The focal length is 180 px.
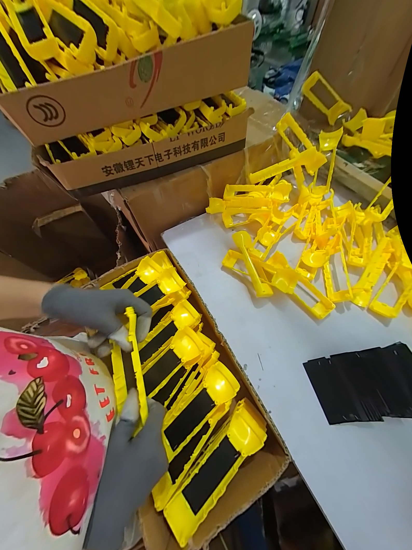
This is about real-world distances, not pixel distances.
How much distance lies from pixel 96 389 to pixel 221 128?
51.6cm

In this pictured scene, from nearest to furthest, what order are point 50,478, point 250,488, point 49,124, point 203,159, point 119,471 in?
1. point 50,478
2. point 119,471
3. point 250,488
4. point 49,124
5. point 203,159

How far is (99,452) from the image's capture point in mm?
188

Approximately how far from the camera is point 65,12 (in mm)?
253

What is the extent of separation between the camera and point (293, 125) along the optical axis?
471 millimetres

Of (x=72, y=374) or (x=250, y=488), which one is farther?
(x=250, y=488)

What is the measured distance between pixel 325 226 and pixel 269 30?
5.017 feet

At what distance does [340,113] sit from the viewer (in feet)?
1.734

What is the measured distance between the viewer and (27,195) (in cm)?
75.5

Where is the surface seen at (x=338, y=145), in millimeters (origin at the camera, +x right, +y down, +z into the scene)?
(377, -368, 499)

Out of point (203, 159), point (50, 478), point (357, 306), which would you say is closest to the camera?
point (50, 478)

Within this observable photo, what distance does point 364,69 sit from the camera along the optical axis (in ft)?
1.554

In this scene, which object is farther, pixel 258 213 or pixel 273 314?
pixel 258 213

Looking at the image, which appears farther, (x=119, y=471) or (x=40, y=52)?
(x=40, y=52)

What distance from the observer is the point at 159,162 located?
0.379 m

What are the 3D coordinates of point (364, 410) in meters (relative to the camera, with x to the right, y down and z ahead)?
(0.253, 0.215, 0.280)

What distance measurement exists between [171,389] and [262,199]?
17.97 inches

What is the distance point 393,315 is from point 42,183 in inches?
48.85

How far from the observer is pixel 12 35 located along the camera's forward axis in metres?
0.252

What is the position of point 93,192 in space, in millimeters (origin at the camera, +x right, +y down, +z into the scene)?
(-235, -172, 365)

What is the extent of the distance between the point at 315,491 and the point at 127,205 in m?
0.589

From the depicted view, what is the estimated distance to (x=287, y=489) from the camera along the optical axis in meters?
0.452

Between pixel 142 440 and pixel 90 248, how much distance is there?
3.828 feet
